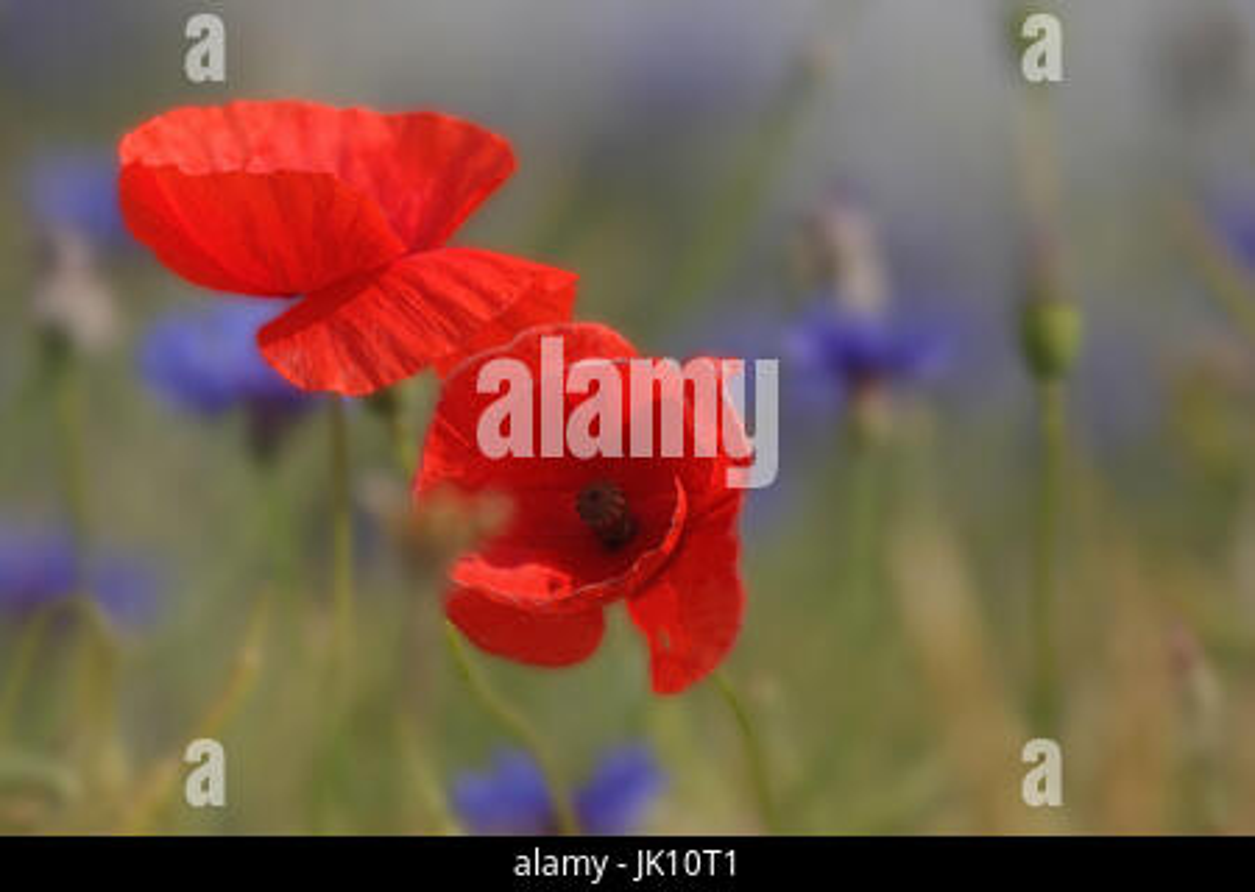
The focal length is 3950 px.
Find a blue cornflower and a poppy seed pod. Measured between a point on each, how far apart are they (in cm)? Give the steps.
Blue cornflower: at (534, 804), depth ≈ 76.5 cm
Poppy seed pod: at (1050, 335), depth ≈ 73.9 cm
Gap across the image ≈ 13.2 cm
Depth gap = 76.5 - 73.9 = 2.6 cm
Distance = sqrt(gap across the image^2 + depth gap^2) = sqrt(13.2^2 + 2.6^2) = 13.5 cm
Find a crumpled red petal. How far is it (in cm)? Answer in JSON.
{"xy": [338, 149], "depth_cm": 63.2}
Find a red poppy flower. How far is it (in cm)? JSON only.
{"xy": [338, 235], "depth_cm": 60.3}
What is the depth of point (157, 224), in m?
0.610
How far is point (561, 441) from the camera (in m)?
0.614
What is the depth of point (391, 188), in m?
0.630
